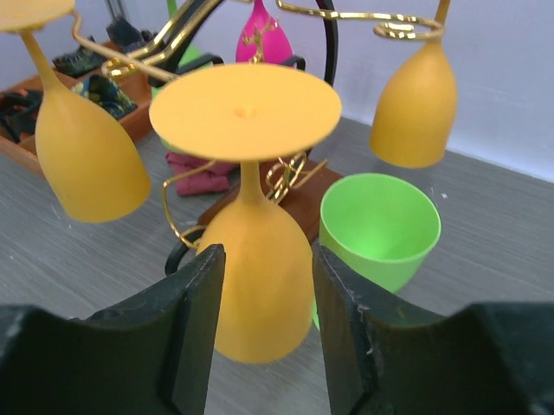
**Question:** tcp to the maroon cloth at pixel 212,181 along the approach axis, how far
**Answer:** 10.2 inches.

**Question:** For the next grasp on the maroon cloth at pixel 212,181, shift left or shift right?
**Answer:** Left.

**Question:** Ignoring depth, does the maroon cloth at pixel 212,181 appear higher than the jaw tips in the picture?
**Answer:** Yes.

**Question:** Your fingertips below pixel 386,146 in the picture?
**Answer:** Yes.

